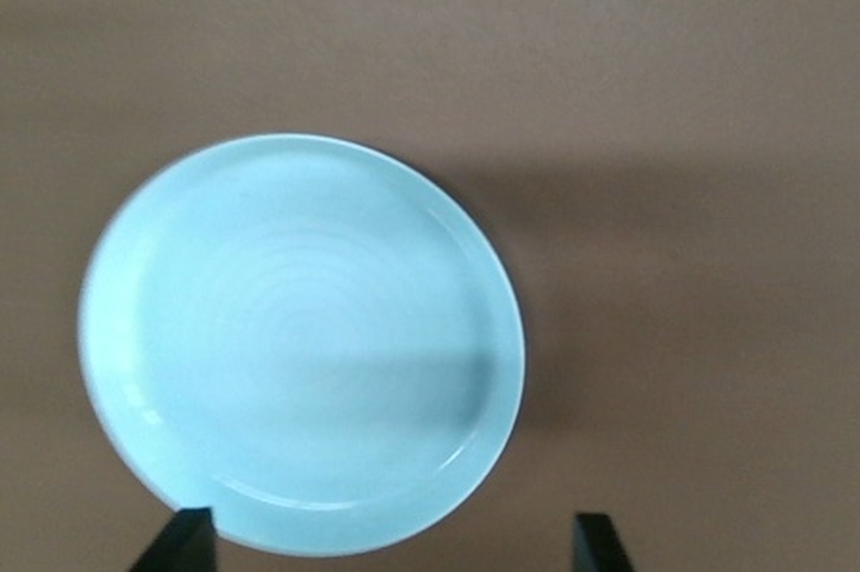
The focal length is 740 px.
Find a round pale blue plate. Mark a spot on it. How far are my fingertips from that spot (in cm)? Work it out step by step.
Where the fingertips would meet: at (400, 542), depth ~ 16.4 cm
Round pale blue plate: at (302, 338), depth ~ 31.9 cm
Ahead = object depth - fingertip depth = 31.9 - 16.4 = 15.5 cm
Right of the fingertips ~ -5.3 cm
Down from the fingertips ~ -3.2 cm
Total distance = sqrt(ahead**2 + right**2 + down**2) = sqrt(15.5**2 + (-5.3)**2 + (-3.2)**2) = 16.7 cm
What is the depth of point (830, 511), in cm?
32.6
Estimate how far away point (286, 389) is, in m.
0.33
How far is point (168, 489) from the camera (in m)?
0.33
